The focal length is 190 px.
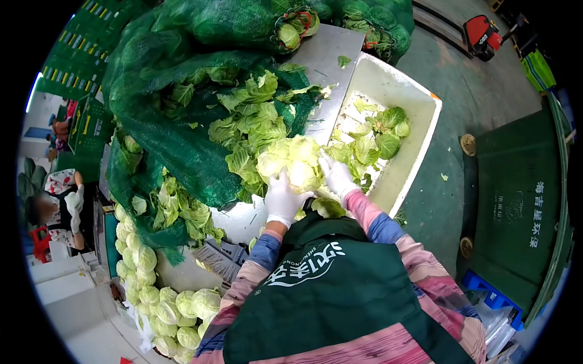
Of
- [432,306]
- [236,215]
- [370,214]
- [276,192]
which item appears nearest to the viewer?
[432,306]

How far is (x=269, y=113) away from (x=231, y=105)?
4.93 inches

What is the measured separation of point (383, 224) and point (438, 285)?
0.183 metres

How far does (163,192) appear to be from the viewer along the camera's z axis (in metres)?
0.590

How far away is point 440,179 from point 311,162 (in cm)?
131.8

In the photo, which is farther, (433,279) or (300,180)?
(300,180)

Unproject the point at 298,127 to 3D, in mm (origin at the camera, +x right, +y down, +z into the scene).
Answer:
(-2, -175, 550)

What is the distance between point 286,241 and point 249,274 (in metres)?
0.134

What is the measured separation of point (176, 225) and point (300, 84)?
648 millimetres

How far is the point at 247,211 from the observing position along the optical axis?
59.3cm

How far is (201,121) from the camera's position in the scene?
0.599 metres

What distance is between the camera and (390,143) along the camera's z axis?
2.845 ft

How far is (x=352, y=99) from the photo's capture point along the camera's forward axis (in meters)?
0.966

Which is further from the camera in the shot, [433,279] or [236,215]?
[236,215]

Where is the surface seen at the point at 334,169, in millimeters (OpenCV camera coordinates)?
(89, -40, 466)

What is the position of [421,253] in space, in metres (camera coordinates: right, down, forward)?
(0.232, 0.130, 0.280)

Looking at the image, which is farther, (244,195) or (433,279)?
(244,195)

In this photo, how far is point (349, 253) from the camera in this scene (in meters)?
0.255

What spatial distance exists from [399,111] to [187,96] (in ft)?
3.353

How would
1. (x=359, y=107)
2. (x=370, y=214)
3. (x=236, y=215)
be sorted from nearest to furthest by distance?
1. (x=370, y=214)
2. (x=236, y=215)
3. (x=359, y=107)

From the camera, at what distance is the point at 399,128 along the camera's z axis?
862mm

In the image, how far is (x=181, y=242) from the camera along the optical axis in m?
0.572

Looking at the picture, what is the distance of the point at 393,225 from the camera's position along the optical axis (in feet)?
1.144
